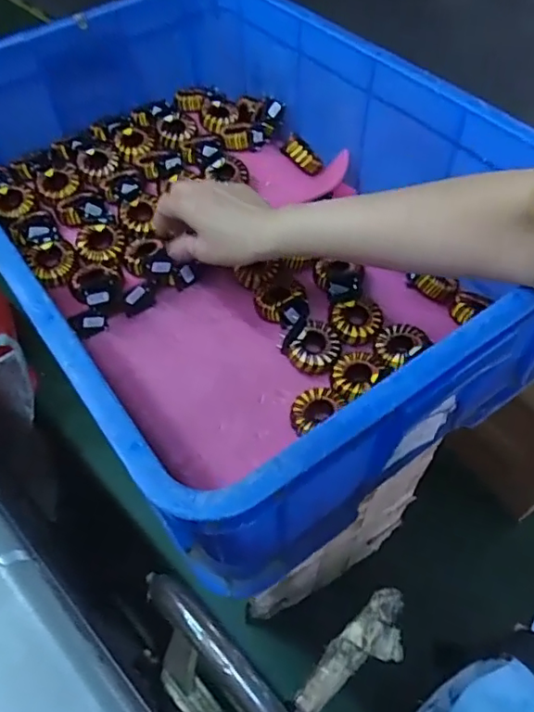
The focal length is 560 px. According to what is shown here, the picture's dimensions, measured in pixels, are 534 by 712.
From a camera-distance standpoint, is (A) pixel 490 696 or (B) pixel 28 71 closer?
(A) pixel 490 696

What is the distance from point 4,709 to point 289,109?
26.93 inches

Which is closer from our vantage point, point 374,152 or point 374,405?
point 374,405

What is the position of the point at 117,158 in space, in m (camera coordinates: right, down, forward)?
(-0.180, -0.237, 0.672)

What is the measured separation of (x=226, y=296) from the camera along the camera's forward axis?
1.938 ft

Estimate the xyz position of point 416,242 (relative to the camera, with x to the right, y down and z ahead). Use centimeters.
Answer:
(10.3, -7.8, 38.4)

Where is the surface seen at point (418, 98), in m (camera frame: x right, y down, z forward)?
(0.145, -0.246, 0.534)

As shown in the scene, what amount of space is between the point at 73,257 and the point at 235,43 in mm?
389

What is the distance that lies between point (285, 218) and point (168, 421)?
0.205 meters

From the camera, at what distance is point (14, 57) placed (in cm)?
64.1

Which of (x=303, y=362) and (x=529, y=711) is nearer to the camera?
(x=529, y=711)

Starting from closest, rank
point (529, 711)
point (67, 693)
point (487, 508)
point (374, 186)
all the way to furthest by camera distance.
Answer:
point (67, 693), point (529, 711), point (374, 186), point (487, 508)

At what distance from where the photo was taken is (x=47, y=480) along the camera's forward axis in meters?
0.699

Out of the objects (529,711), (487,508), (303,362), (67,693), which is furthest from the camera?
(487,508)

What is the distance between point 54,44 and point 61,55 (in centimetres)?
1.5

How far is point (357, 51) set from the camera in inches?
22.40

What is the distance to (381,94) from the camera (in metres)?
0.569

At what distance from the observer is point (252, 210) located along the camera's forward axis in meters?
0.473

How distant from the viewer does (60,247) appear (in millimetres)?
581

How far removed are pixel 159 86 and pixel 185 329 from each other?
15.46 inches

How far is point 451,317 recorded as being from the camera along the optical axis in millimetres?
569

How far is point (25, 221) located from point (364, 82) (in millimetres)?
388

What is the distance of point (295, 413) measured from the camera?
1.572 feet
